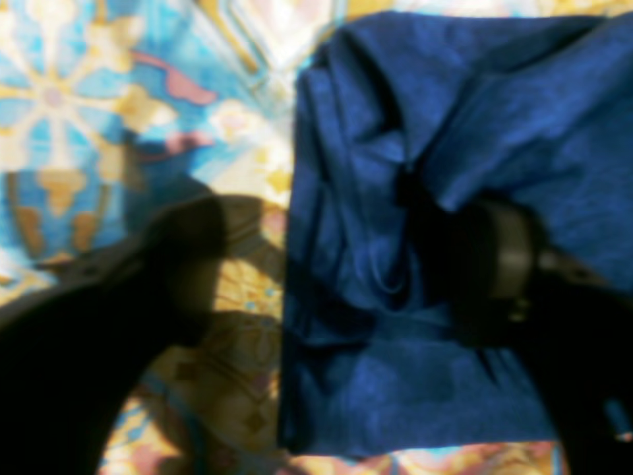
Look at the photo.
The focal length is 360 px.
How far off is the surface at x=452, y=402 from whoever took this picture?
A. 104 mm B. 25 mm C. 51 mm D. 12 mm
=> A
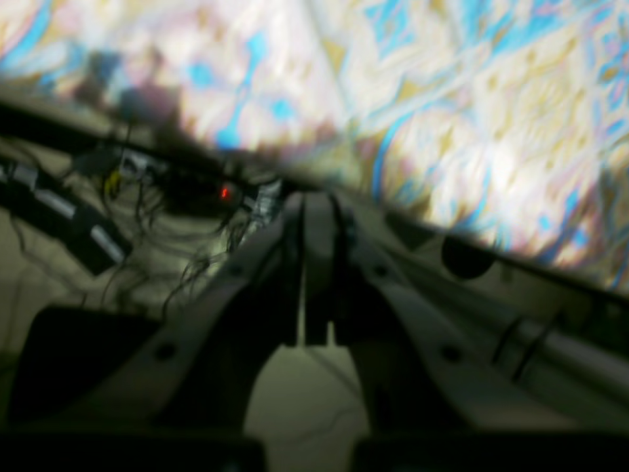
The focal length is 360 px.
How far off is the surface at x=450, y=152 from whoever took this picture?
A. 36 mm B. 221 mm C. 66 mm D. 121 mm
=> B
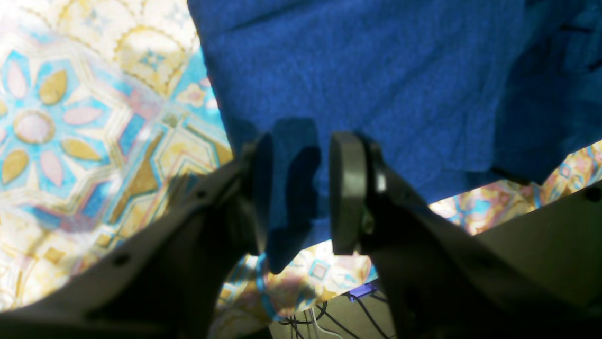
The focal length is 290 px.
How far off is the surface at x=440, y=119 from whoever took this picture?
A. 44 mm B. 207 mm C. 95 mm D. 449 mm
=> B
